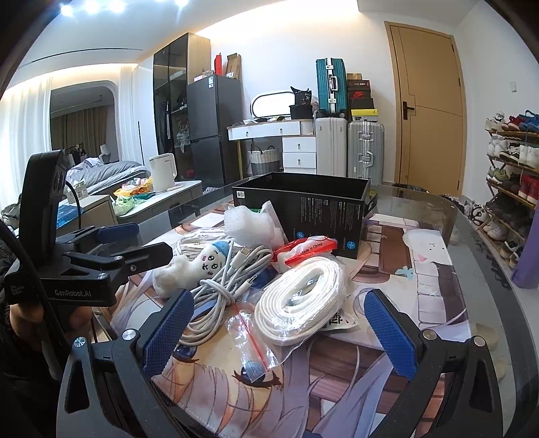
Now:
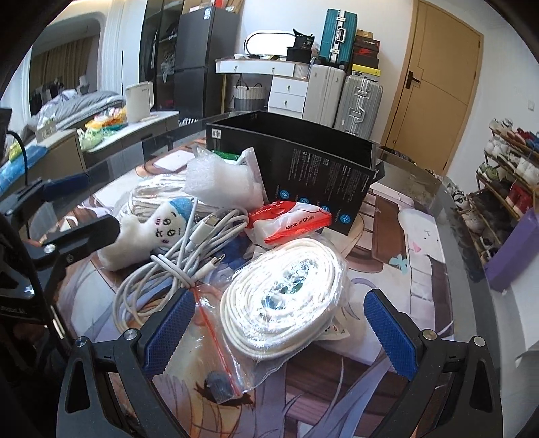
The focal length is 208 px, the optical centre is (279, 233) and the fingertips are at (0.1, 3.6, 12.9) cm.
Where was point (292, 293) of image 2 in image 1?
[307, 293]
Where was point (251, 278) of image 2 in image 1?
[276, 288]
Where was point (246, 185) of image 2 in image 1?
[268, 226]
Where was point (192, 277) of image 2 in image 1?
[233, 296]
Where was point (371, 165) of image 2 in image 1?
[362, 197]
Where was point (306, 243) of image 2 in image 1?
[315, 259]
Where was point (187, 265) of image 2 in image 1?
[228, 285]
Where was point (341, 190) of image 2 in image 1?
[342, 222]
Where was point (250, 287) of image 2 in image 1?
[276, 294]
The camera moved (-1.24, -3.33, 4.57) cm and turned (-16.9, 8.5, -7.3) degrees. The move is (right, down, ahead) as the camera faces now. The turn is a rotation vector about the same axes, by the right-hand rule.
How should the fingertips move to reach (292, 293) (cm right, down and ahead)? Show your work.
Same point in image 1: (307, 293)
Lens distortion: small
Corrected for the turn = (307, 293) rotated by (16.9, -8.5, 7.3) degrees = (272, 231)
Parallax in y = 231 − 293 = -62 px
Pixels from centre = 231 − 233 = -2 px
Depth = (focal length × move down − pixels from centre × move ahead) ÷ parallax = (208 × (-3.33) − (-2) × 4.57) ÷ (-62) = (-692.64 − (-9.14)) ÷ (-62) = -683.5 ÷ (-62) = 11.0 cm
Right of the camera = (x − centre x) × depth ÷ focal length = (292 − 279) × 11.0 ÷ 208 = 0.7 cm
Down from the camera = (y − centre y) × depth ÷ focal length = (293 − 233) × 11.0 ÷ 208 = 3.2 cm
From the fingertips = (right, down, depth) − fingertips = (0.7, 3.2, 11.0) − (0.1, 3.6, 12.9) = (0.6, -0.4, -1.9) cm
Between the fingers? yes
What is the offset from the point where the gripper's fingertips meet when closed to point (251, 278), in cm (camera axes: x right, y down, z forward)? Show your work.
Same point in image 1: (276, 288)
Lens distortion: small
Corrected for the turn = (276, 288) rotated by (16.9, -8.5, 7.3) degrees = (242, 223)
Parallax in y = 223 − 278 = -55 px
Pixels from centre = 223 − 233 = -10 px
Depth = (focal length × move down − pixels from centre × move ahead) ÷ parallax = (208 × (-3.33) − (-10) × 4.57) ÷ (-55) = (-692.64 − (-45.7)) ÷ (-55) = -646.94 ÷ (-55) = 11.8 cm
Right of the camera = (x − centre x) × depth ÷ focal length = (251 − 279) × 11.8 ÷ 208 = -1.6 cm
Down from the camera = (y − centre y) × depth ÷ focal length = (278 − 233) × 11.8 ÷ 208 = 2.6 cm
From the fingertips = (right, down, depth) − fingertips = (-1.6, 2.6, 11.8) − (0.1, 3.6, 12.9) = (-1.7, -1.0, -1.1) cm
Between the fingers? maybe
